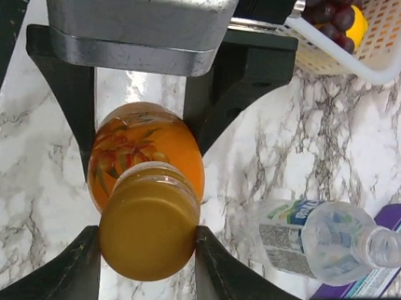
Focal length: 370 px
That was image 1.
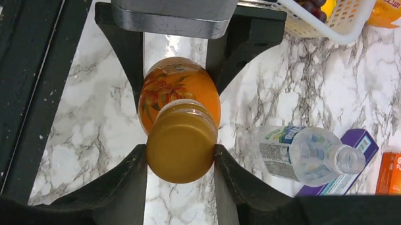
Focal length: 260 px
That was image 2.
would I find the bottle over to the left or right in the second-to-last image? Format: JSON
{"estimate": "right"}
